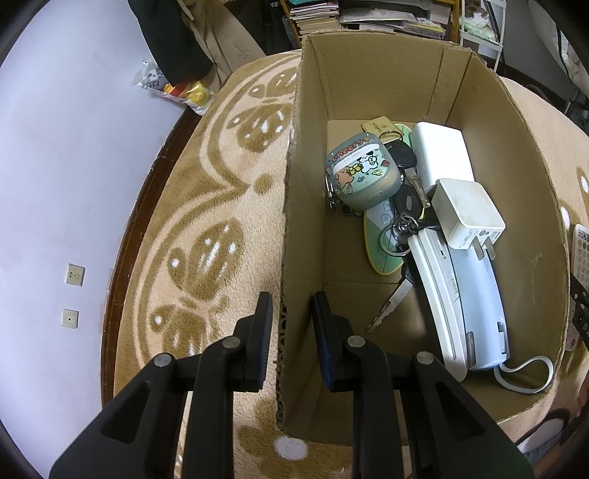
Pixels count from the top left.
1. The cartoon earbud case located at (363, 177) — depth? Roughly is fine. Reply in plain English.
That's 15 cm.
2. Work out how far the open cardboard box located at (290, 220) is from the camera's viewpoint. Roughly is fine. Reply in plain English.
Its depth is about 9 cm.
3. Depth reading at the white charger located at (468, 213)? Roughly is fine. Reply in plain English.
I'd estimate 11 cm.
4. The white telephone located at (464, 294) is how far from the camera? Roughly is fine. Reply in plain English.
Maybe 12 cm.
5. Depth of the white power bank located at (441, 155) minus depth of the spot at pixel (470, 279)? Roughly is fine. Reply in plain English.
It's 3 cm deeper.
6. how far past the spot at pixel (166, 360) is the snack bag located at (176, 88), depth-wise
Roughly is fine. Reply in plain English.
The gap is 64 cm.
7. Is the spot at pixel (134, 287) nearer the camera than the green remote located at (380, 259), or is it the reverse? Reply in plain English.
The green remote located at (380, 259) is nearer the lens.
8. Could you check if the spot at pixel (185, 137) is closer to the camera than 200 cm?
Yes.
